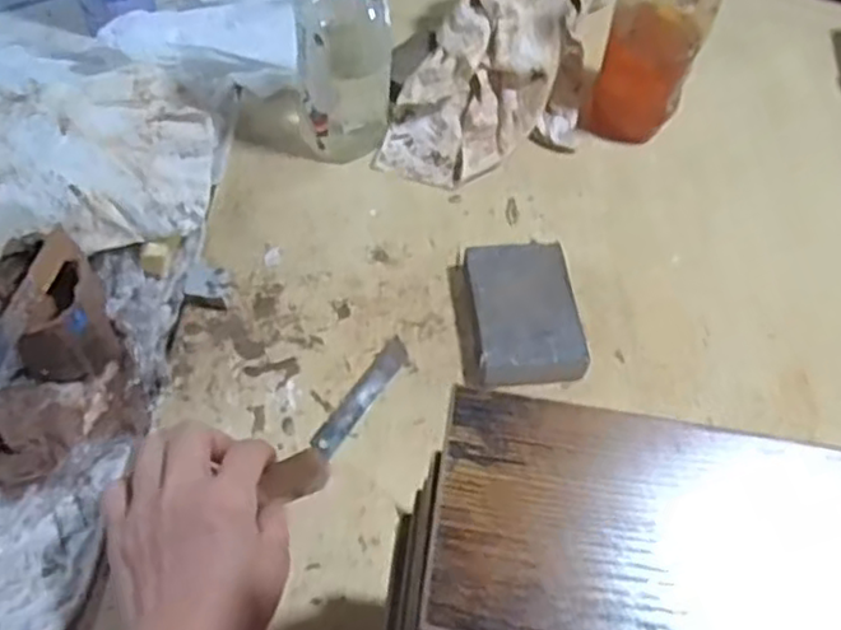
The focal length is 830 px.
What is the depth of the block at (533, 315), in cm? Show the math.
Opposite edges: (526, 243), (526, 385)
Real span: about 9.7 cm
Span in pixels = 385 - 243 = 142 px
Depth = focal length * real span / span in pixels = 830 * 9.7 / 142 = 56.7 cm
